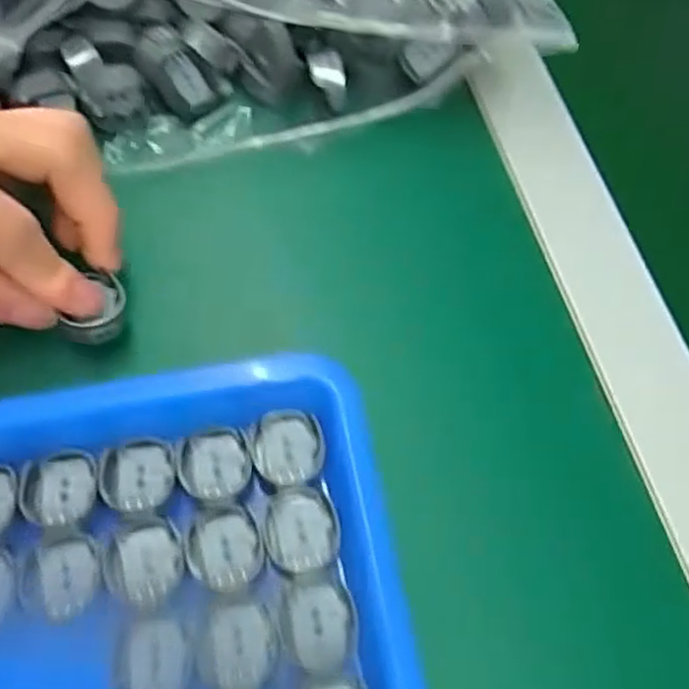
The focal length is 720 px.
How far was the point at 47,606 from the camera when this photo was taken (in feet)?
0.771

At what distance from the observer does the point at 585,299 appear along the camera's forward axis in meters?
0.313

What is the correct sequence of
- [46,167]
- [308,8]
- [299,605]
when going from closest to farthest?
[299,605]
[46,167]
[308,8]

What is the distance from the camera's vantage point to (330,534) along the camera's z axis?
0.804 ft

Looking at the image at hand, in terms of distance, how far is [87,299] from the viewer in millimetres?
269

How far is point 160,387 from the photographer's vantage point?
252 millimetres

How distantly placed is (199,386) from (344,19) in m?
0.175

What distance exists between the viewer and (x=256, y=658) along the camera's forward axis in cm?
22.6

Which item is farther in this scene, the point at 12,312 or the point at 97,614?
the point at 12,312

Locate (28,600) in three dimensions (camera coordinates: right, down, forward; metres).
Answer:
(-0.103, 0.083, 0.235)

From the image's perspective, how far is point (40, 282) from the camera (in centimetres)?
25.9

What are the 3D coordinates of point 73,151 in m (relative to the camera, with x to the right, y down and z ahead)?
(-0.097, -0.070, 0.261)

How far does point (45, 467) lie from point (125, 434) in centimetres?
2.9

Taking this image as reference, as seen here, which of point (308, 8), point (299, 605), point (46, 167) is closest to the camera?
point (299, 605)

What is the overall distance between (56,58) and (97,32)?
0.080 ft

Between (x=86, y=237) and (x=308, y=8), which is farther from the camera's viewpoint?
(x=308, y=8)

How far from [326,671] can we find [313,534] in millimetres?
43

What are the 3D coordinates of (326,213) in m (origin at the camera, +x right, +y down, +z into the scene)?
(-0.009, -0.064, 0.351)

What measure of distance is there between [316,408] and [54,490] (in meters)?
0.094

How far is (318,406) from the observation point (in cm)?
25.5

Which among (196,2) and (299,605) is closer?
(299,605)

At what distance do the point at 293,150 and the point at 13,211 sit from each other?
126mm

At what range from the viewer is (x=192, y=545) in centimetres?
24.2
